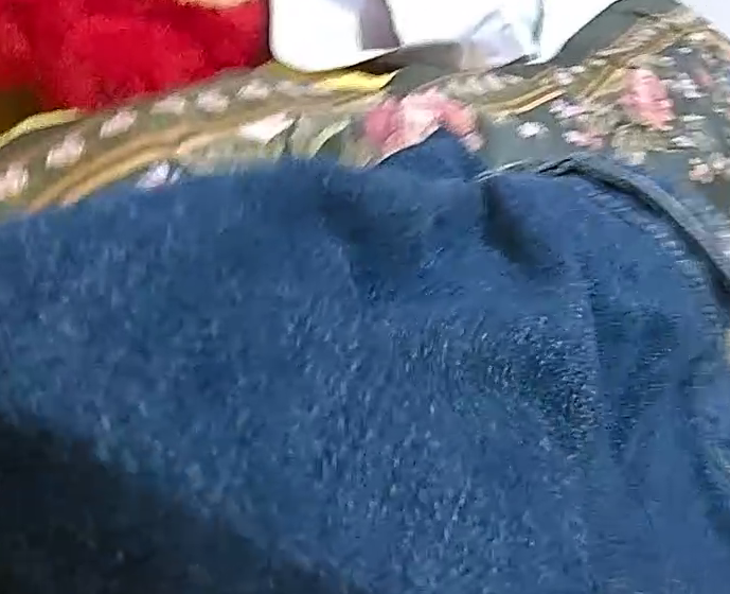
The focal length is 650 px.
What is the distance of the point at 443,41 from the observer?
37.4 centimetres

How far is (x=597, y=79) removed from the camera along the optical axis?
394mm

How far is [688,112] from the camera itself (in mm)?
406

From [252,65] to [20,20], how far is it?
124 millimetres

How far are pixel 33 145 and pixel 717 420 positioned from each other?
0.689ft

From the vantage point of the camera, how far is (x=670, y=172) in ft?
1.157

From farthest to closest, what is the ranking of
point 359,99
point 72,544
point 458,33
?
point 458,33, point 359,99, point 72,544

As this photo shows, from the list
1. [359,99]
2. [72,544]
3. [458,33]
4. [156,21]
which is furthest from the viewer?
[458,33]

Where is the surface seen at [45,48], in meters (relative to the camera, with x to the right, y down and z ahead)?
(-0.146, -0.118, 0.256)

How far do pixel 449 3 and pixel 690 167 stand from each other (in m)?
0.182

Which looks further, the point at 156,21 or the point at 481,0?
the point at 481,0

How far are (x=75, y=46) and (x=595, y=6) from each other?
0.413 meters

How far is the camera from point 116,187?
0.147 meters

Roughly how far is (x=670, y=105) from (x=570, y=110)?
112 millimetres

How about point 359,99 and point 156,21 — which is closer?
point 359,99

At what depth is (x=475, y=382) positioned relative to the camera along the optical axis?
9.0 centimetres

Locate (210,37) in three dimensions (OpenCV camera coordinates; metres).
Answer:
(-0.079, -0.132, 0.303)

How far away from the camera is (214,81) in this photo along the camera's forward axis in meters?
0.215

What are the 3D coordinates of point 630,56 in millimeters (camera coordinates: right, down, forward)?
(188, -185, 431)

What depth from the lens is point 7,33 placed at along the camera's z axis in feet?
0.797

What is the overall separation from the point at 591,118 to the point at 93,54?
0.265m

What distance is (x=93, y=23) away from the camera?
268mm

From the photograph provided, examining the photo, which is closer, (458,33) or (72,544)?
(72,544)
